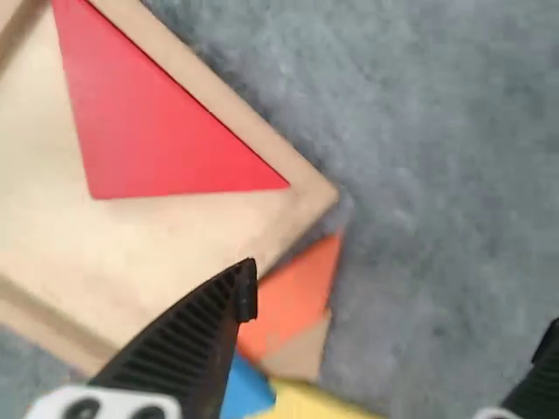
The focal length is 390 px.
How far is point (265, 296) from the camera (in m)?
0.153
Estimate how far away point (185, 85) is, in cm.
12.5
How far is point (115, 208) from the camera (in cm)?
14.4
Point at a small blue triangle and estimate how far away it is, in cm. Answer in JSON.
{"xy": [249, 394], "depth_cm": 15.8}
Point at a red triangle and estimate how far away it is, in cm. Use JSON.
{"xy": [150, 141], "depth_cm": 13.1}
